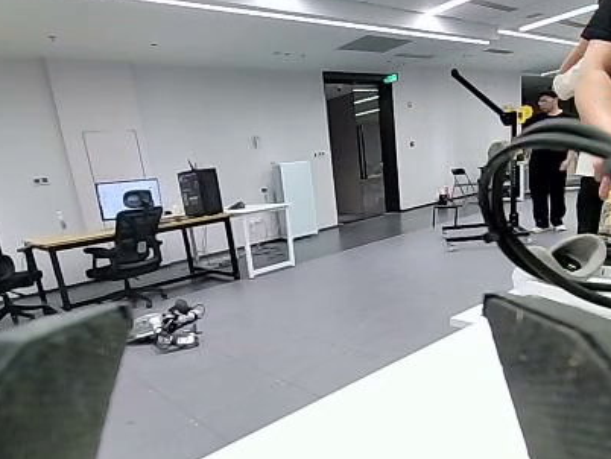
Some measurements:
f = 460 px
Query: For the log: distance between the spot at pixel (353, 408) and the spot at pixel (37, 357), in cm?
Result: About 54.7 cm, straight-line.
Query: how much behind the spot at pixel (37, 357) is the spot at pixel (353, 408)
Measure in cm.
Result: Around 49.7 cm deeper.
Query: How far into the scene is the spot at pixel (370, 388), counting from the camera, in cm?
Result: The depth is 60.9 cm.
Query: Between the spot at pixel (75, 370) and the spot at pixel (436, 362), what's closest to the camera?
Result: The spot at pixel (75, 370), I think.
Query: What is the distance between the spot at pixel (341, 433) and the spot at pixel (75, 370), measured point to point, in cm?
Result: I'd say 49.2 cm.
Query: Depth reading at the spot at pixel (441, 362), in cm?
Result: 68.0 cm from the camera.
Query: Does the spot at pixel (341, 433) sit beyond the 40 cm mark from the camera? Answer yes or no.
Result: yes
